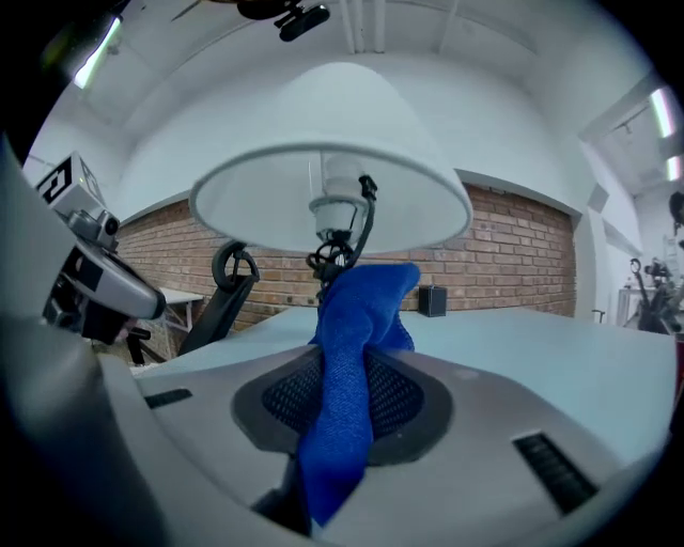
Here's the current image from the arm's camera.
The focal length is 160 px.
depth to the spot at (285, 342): 35.9 centimetres
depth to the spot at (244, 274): 81.6 centimetres
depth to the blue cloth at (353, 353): 9.5 centimetres
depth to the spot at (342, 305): 10.7 centimetres
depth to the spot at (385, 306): 10.7 centimetres
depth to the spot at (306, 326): 48.7 centimetres
